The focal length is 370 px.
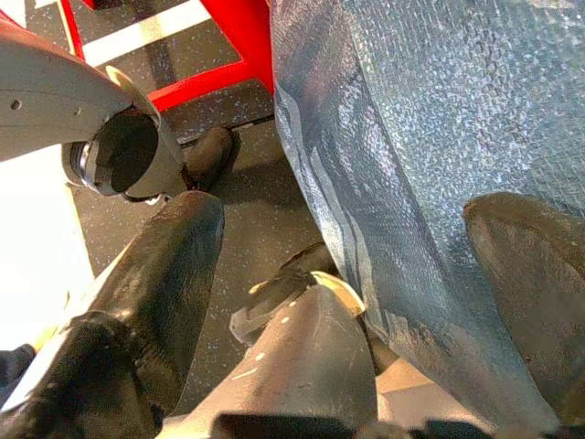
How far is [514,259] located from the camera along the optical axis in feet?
0.28

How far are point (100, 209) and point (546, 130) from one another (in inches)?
33.70

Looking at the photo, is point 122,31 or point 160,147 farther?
point 122,31

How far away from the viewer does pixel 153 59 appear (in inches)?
30.57

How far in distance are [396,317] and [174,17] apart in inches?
30.39

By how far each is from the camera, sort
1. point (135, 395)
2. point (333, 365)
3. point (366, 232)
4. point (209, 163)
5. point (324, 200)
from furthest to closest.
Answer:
point (209, 163) → point (324, 200) → point (366, 232) → point (333, 365) → point (135, 395)

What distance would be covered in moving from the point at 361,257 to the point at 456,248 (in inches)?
5.48

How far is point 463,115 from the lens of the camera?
0.414 ft

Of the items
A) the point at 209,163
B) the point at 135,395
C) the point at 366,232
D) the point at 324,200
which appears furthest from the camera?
the point at 209,163

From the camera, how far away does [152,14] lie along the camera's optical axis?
783 mm

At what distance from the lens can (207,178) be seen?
69.0 cm

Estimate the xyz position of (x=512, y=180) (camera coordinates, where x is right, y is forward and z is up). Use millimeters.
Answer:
(69, 115, 11)

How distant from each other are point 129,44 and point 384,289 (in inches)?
31.31

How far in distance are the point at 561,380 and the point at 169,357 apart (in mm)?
75

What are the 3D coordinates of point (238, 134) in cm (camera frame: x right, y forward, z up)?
(-10.5, 72.5, 15.7)

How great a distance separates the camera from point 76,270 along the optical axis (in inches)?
34.10

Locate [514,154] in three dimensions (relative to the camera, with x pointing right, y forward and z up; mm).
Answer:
(68, 112, 18)

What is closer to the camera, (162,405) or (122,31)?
(162,405)

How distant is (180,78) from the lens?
29.91 inches

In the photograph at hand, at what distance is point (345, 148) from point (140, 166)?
240 mm

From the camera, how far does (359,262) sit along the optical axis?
0.984 ft

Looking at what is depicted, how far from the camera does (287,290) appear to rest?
34.0cm

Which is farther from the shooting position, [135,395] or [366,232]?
[366,232]
